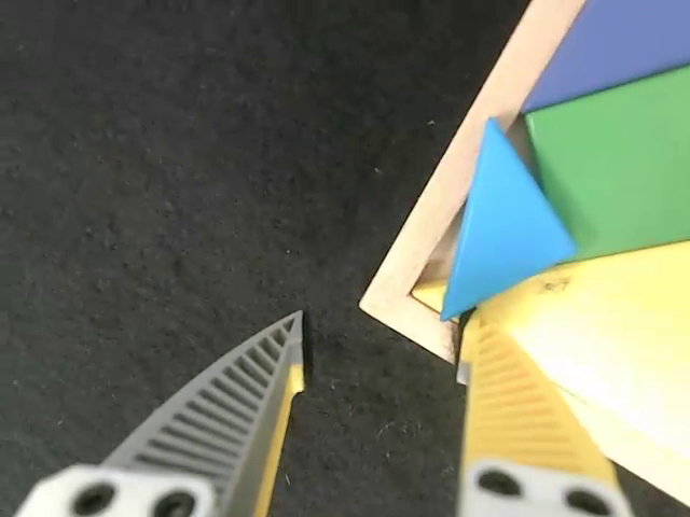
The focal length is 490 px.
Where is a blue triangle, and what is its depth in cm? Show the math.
Position in the image: (513, 236)
Edges: (464, 218), (575, 245)
Size in the image = √((575 - 464)² + (245 - 218)²) = 114 px
True size ≈ 2.5 cm
Depth = focal length · true size / size in the image = 490 · 2.5 / 114 = 10.7 cm
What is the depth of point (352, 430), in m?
0.153
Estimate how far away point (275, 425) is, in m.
0.101
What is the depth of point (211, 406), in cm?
9.3
